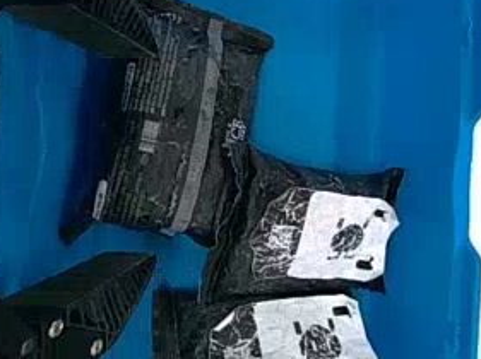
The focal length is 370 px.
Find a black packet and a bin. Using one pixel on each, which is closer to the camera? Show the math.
Black packet: at (262, 236), depth ≈ 19.6 cm
Bin: at (374, 12), depth ≈ 26.9 cm
Compare the depths: 19.6 < 26.9
Closer to the camera: black packet
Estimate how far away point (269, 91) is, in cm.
24.3
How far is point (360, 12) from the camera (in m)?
0.268
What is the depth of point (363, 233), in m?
0.219
